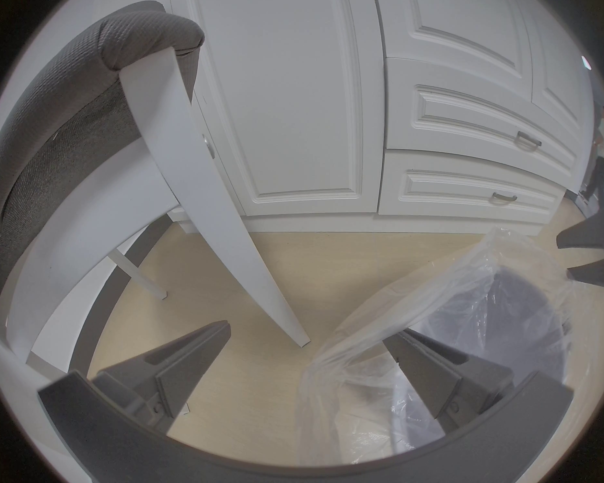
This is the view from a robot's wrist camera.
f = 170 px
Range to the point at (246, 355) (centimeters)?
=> 31.6 cm.
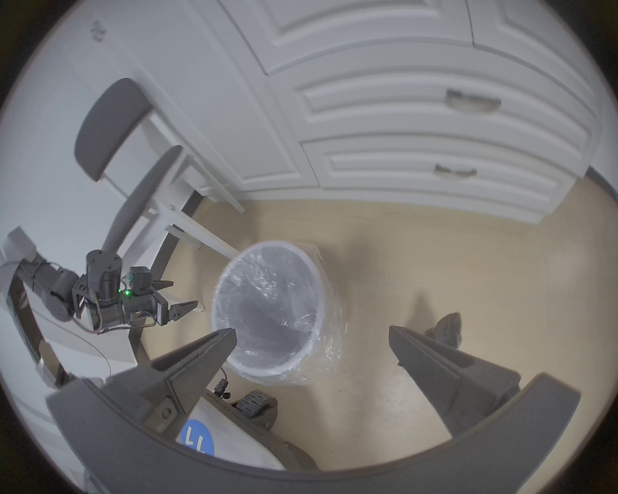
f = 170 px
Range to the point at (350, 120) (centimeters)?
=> 30.5 cm.
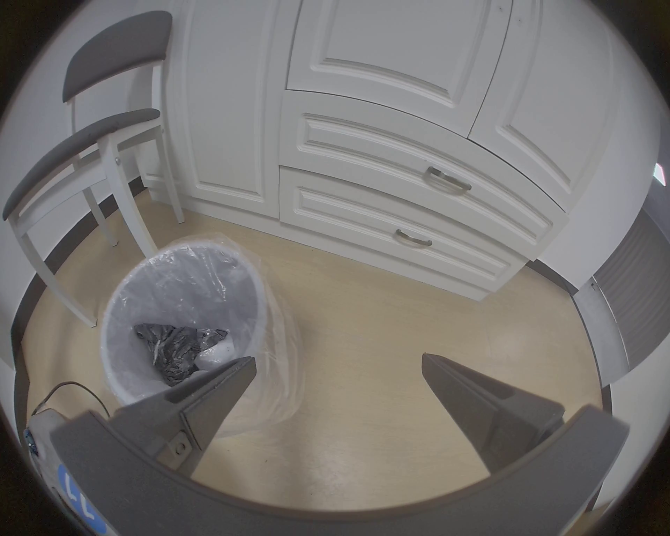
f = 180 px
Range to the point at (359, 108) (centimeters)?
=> 28.5 cm.
